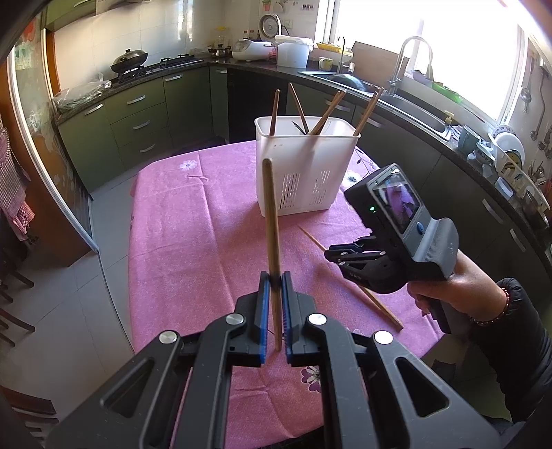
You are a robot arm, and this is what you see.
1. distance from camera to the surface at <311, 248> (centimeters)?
33.1 cm
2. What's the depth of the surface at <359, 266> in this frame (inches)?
8.5 in
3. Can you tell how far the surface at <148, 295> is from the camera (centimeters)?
25.8 cm
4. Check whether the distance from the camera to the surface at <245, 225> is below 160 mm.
no
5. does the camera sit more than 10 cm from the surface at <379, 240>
yes
